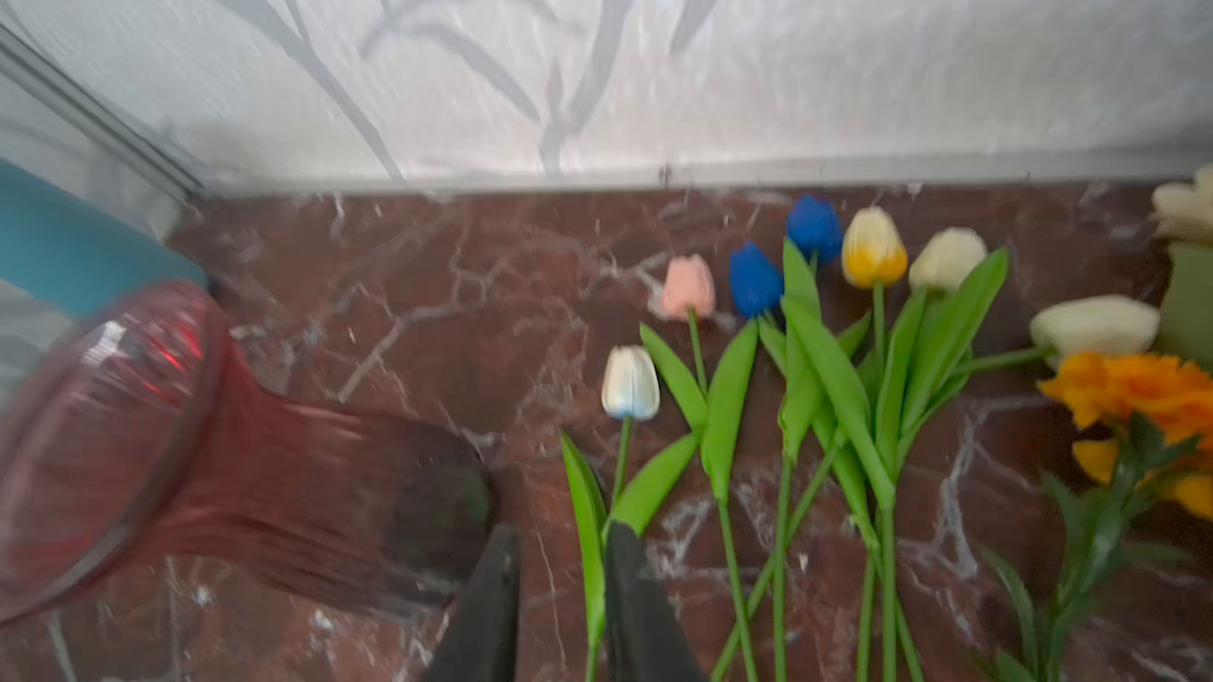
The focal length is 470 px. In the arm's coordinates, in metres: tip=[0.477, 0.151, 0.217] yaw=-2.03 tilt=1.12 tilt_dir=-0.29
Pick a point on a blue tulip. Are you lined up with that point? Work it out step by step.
Blue tulip: pixel (757, 279)
Going straight down, the gripper lands at: (675, 602)
Gap right in the image: about 0.081 m
Gap up in the image: about 0.159 m
Image right, in the arm's axes = (cos(yaw), sin(yaw)) = (cos(-2.03), sin(-2.03)) = (-0.443, -0.896)
Image up, in the arm's axes = (-sin(yaw), cos(yaw)) = (0.896, -0.443)
Move = gap right * image right + gap up * image up = 0.081 * (-0.443, -0.896) + 0.159 * (0.896, -0.443) = (0.107, -0.143) m
Goal = tip + move = (0.477, 0.151) + (0.107, -0.143) = (0.584, 0.008) m
Distance to move = sqrt(0.107^2 + (-0.143)^2) = 0.179 m
Lined up (within 0.02 m)? 0.179 >= 0.02, so no
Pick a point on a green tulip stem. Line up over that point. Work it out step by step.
Green tulip stem: pixel (724, 512)
Going straight down, the gripper lands at: (675, 602)
Gap right in the image: about 0.034 m
Gap up in the image: about 0.039 m
Image right, in the arm's axes = (cos(yaw), sin(yaw)) = (cos(-2.03), sin(-2.03)) = (-0.443, -0.896)
Image up, in the arm's axes = (-sin(yaw), cos(yaw)) = (0.896, -0.443)
Move = gap right * image right + gap up * image up = 0.034 * (-0.443, -0.896) + 0.039 * (0.896, -0.443) = (0.020, -0.048) m
Goal = tip + move = (0.477, 0.151) + (0.020, -0.048) = (0.497, 0.103) m
Distance to move = sqrt(0.020^2 + (-0.048)^2) = 0.052 m
Lined up already (within 0.02 m)? 0.052 >= 0.02, so no
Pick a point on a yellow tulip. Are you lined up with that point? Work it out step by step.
Yellow tulip: pixel (873, 245)
Going straight down, the gripper lands at: (675, 602)
Gap right in the image: about 0.147 m
Gap up in the image: about 0.162 m
Image right, in the arm's axes = (cos(yaw), sin(yaw)) = (cos(-2.03), sin(-2.03)) = (-0.443, -0.896)
Image up, in the arm's axes = (-sin(yaw), cos(yaw)) = (0.896, -0.443)
Move = gap right * image right + gap up * image up = 0.147 * (-0.443, -0.896) + 0.162 * (0.896, -0.443) = (0.080, -0.203) m
Goal = tip + move = (0.477, 0.151) + (0.080, -0.203) = (0.557, -0.052) m
Distance to move = sqrt(0.080^2 + (-0.203)^2) = 0.218 m
Lined up (within 0.02 m)? 0.218 >= 0.02, so no
